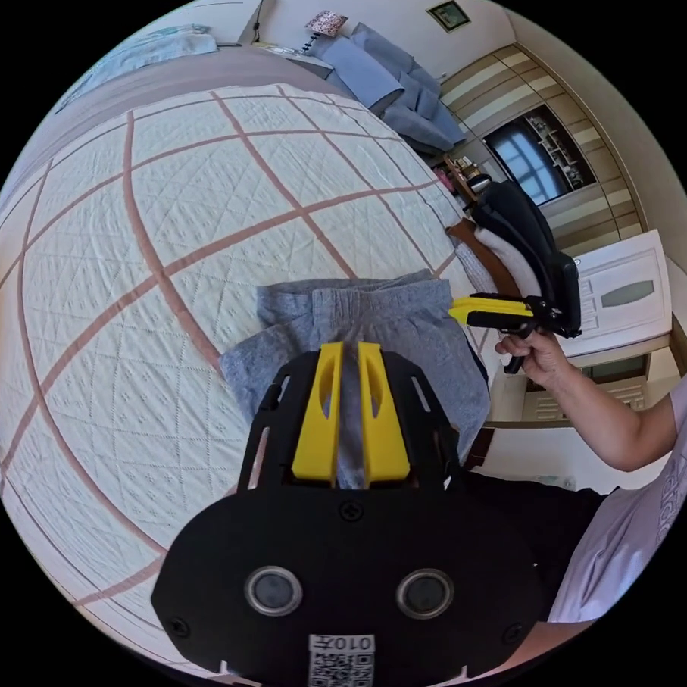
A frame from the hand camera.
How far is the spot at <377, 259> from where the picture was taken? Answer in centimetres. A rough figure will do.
27 centimetres

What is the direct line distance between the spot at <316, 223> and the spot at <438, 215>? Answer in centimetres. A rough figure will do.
35 centimetres

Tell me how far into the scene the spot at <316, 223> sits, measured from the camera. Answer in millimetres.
232 millimetres

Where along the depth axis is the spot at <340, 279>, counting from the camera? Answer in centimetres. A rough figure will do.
23 centimetres

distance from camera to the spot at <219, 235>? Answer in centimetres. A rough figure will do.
17 centimetres

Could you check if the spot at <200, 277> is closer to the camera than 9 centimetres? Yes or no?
no

